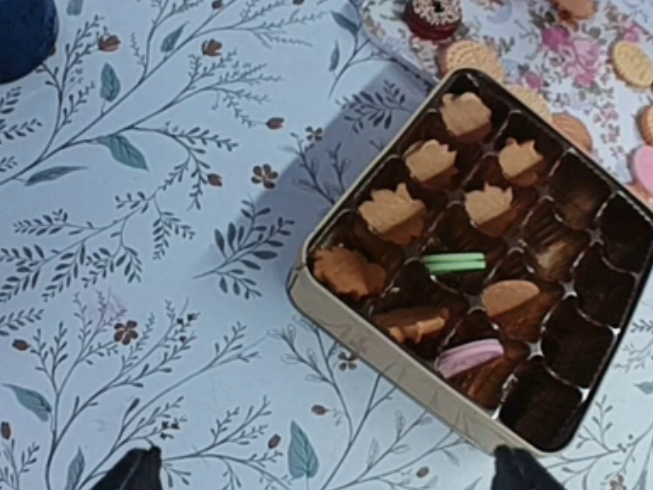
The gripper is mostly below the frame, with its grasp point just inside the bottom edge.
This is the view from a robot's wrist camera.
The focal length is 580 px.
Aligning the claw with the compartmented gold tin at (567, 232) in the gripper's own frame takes 14.8 cm right and 8.4 cm down.
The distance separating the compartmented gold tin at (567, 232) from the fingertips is 28.8 cm.
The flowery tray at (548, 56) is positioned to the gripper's right.
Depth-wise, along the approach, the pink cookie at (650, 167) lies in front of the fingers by 32.1 cm.
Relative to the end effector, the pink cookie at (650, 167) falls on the right.
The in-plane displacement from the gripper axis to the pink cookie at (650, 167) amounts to 25.8 cm right and 7.8 cm down.
